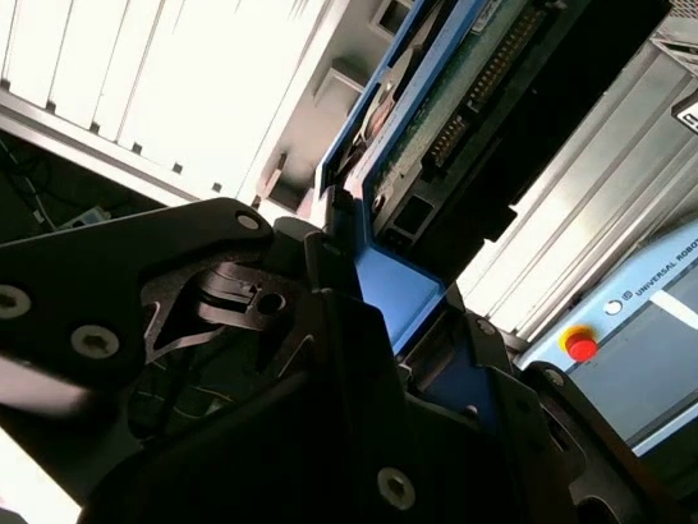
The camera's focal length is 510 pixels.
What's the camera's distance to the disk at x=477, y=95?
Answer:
121 mm
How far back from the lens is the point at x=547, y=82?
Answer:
114 mm
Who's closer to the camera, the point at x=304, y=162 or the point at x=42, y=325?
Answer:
The point at x=42, y=325
